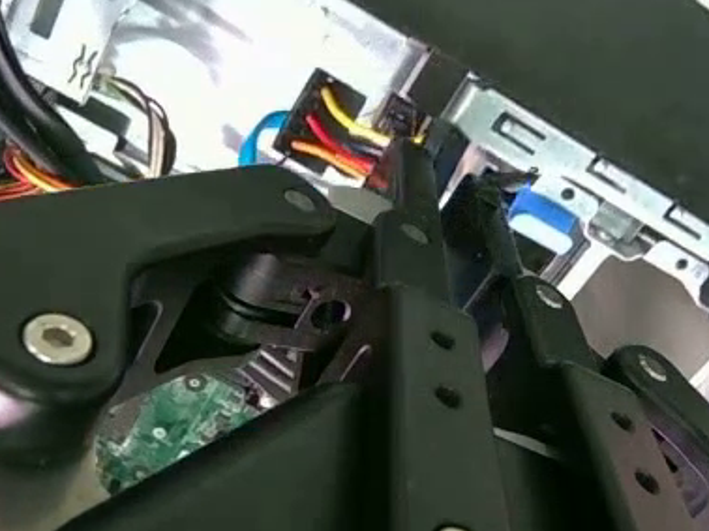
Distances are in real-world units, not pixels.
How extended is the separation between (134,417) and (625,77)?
33.0cm

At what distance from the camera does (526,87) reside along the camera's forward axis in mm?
154

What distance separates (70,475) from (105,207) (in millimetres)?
32

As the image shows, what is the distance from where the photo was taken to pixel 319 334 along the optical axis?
0.113 metres

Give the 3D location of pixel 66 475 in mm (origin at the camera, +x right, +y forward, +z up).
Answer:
(-27, 72, -20)

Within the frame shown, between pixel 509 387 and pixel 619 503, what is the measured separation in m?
0.035

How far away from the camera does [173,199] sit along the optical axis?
0.097 meters

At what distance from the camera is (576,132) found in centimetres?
15.7

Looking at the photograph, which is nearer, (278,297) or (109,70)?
(278,297)

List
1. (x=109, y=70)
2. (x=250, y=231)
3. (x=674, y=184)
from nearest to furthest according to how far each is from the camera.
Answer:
(x=250, y=231)
(x=674, y=184)
(x=109, y=70)

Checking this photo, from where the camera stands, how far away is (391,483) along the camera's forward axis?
69 millimetres

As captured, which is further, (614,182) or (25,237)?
(614,182)

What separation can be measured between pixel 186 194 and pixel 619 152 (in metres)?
0.100

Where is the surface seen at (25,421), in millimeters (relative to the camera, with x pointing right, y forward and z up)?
(-29, 67, -14)

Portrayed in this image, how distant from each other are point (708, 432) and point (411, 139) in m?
0.090

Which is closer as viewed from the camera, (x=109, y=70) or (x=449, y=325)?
(x=449, y=325)

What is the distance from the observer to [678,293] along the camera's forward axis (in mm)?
239

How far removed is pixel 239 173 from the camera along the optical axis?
11.1 centimetres

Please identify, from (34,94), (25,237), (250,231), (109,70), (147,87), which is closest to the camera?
(25,237)

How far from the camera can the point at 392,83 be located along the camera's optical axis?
6.32 inches

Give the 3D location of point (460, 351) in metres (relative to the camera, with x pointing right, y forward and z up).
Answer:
(0.013, 0.091, -0.011)

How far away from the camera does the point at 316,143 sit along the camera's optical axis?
187 mm

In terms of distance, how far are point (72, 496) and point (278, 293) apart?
0.045 meters
